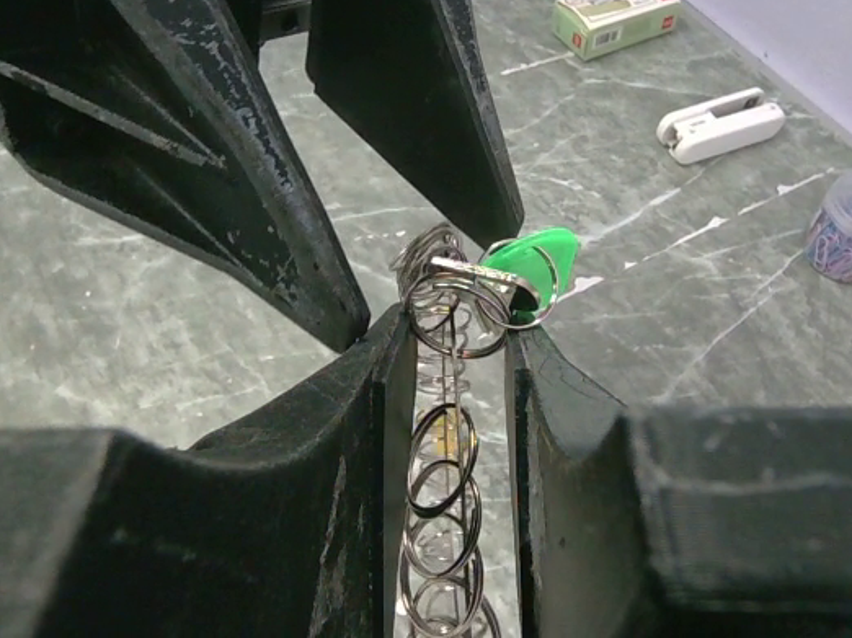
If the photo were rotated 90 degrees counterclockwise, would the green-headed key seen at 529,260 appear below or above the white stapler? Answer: below
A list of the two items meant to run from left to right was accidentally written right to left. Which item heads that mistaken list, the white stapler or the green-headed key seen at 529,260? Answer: the white stapler
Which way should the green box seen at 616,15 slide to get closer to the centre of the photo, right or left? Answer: left
